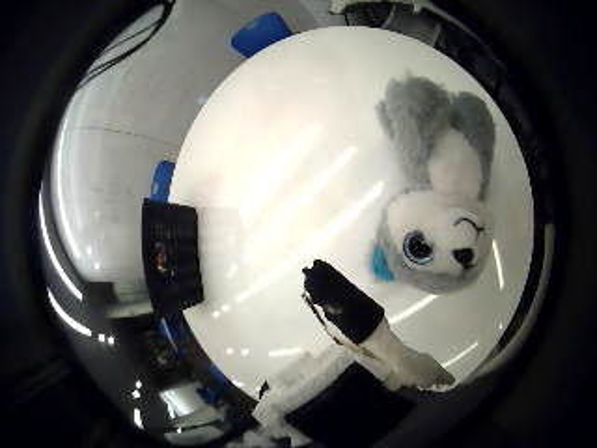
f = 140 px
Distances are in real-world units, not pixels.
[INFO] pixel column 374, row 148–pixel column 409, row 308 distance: 25.3 cm
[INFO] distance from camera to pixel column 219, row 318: 42.8 cm
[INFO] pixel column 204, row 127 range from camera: 49.6 cm
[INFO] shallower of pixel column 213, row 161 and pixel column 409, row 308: pixel column 409, row 308
